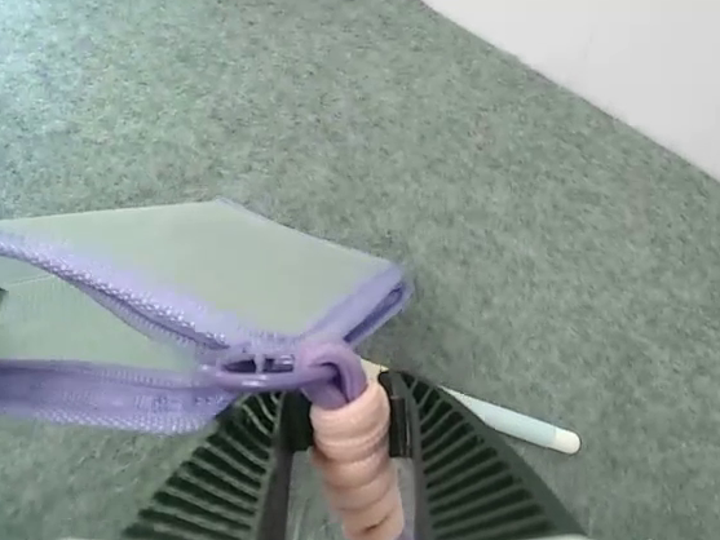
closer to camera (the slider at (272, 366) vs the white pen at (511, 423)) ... slider
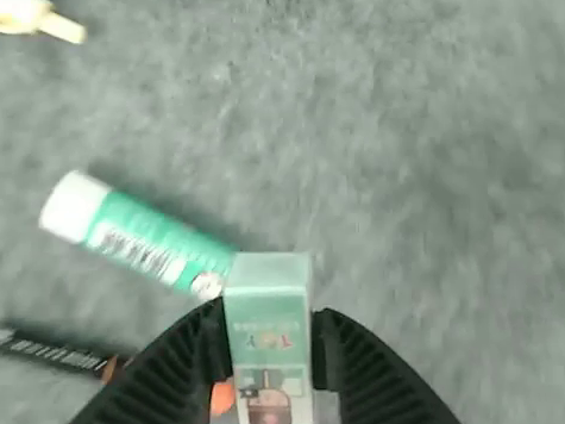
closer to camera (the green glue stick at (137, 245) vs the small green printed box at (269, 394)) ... small green printed box
